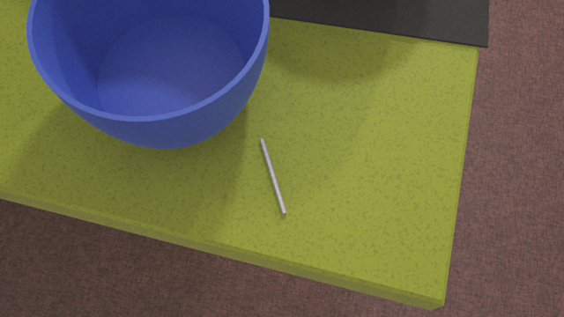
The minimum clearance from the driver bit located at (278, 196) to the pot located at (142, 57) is 0.7 inches.
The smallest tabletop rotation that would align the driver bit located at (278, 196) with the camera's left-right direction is 73 degrees.
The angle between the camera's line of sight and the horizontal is 68 degrees.
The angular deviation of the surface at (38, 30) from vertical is 2 degrees.
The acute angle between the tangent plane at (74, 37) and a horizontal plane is 76 degrees.
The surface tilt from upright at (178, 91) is 90 degrees.
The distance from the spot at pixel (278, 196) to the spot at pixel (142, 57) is 4.3 inches.
